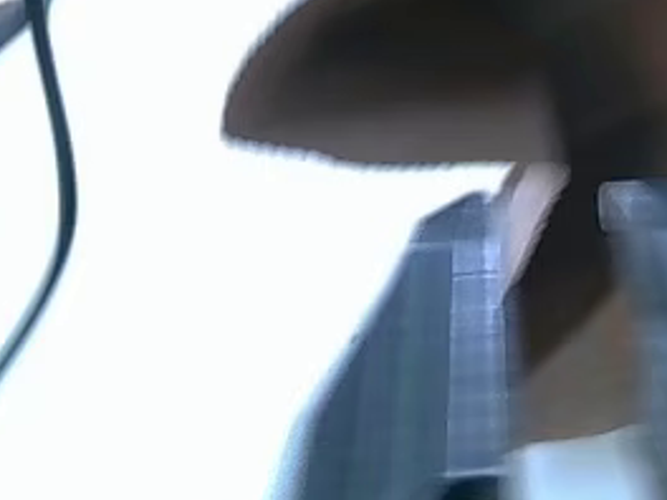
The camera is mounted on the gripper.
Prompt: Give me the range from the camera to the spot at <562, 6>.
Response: About 19.7 cm.

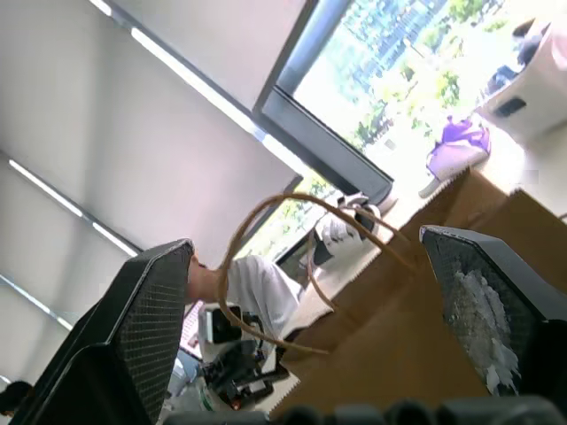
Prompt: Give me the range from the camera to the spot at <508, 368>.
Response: About 6.8 cm.

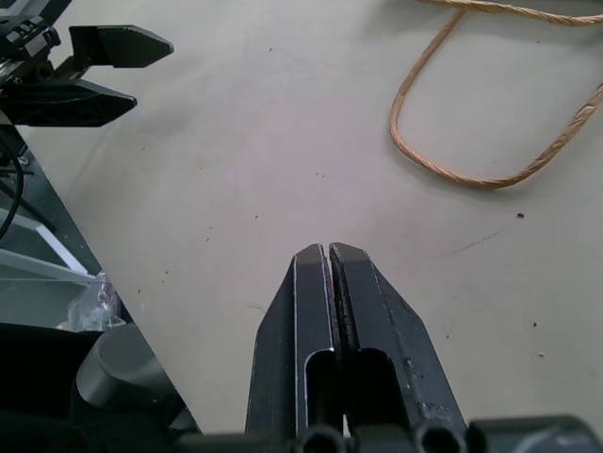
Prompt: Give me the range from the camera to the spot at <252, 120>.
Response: About 22.7 cm.

